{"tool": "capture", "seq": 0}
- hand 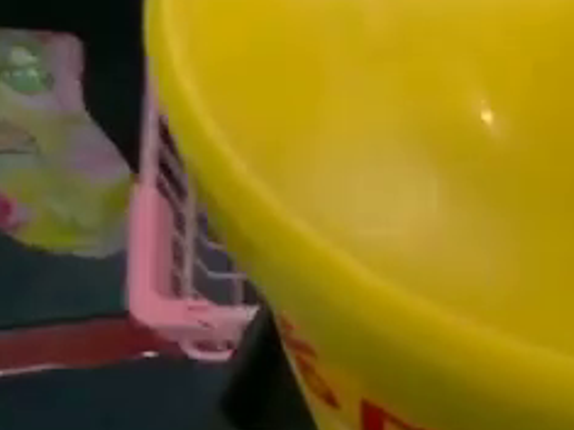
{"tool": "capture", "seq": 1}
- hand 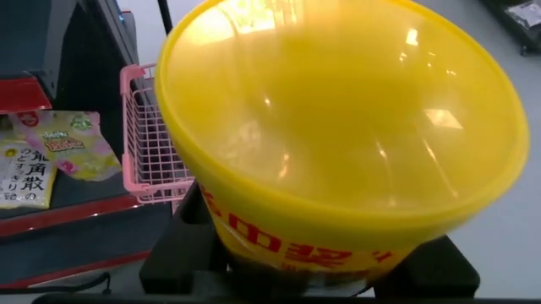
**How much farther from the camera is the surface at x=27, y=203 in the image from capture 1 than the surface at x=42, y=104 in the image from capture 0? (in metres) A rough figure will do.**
0.10 m.

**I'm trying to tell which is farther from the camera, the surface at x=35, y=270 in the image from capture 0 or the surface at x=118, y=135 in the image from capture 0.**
The surface at x=35, y=270 in the image from capture 0.

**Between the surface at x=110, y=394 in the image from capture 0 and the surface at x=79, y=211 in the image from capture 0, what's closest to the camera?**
The surface at x=79, y=211 in the image from capture 0.

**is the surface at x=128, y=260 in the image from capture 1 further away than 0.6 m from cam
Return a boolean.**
True

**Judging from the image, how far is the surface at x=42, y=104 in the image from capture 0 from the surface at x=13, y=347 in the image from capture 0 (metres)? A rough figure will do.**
0.23 m.

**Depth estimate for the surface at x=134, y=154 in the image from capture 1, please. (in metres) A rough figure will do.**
0.54 m.

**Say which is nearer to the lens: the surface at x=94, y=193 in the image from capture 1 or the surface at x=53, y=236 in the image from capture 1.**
The surface at x=94, y=193 in the image from capture 1.

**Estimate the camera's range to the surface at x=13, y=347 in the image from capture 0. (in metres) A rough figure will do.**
0.69 m.

